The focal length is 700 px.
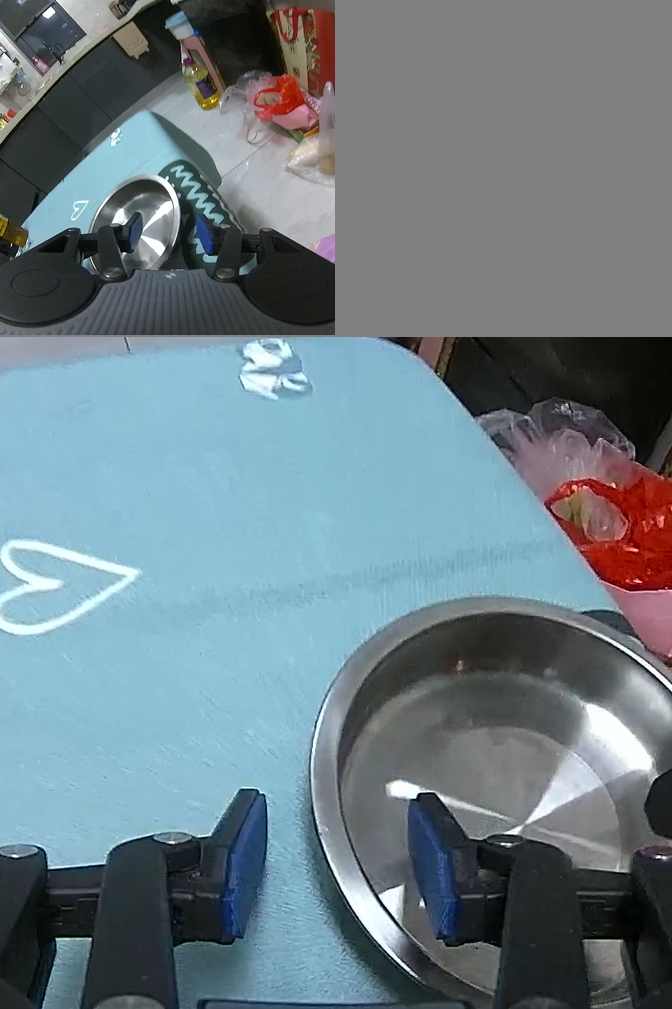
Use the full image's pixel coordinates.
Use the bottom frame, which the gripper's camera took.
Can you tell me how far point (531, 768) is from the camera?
189 mm

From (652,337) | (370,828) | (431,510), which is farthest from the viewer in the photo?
(652,337)

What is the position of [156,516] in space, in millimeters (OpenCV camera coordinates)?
(-62, -53, 234)

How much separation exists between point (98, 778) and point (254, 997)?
2.69 inches

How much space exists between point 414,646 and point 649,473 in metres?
0.76

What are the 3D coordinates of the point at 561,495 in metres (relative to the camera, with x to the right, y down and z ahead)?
(0.263, -0.204, 0.775)

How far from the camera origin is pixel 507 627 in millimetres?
193

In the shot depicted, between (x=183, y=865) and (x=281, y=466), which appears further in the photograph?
(x=281, y=466)

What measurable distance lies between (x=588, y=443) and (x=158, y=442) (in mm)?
679

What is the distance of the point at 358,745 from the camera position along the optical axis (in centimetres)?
17.7

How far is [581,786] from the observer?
18.8 centimetres

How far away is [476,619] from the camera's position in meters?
0.19

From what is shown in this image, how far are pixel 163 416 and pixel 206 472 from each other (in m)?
0.04

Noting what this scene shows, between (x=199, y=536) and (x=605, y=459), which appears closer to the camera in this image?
(x=199, y=536)

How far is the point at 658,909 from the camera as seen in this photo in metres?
0.08

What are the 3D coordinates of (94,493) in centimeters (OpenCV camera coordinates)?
(-8.6, -6.3, 23.6)

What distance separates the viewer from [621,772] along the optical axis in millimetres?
190

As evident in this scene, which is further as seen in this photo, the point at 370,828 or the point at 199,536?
the point at 199,536

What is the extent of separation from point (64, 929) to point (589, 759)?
0.15 m

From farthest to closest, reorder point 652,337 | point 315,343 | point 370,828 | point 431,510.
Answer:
point 652,337 → point 315,343 → point 431,510 → point 370,828

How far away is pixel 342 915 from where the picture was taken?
164 mm

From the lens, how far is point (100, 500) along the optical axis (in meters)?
0.23
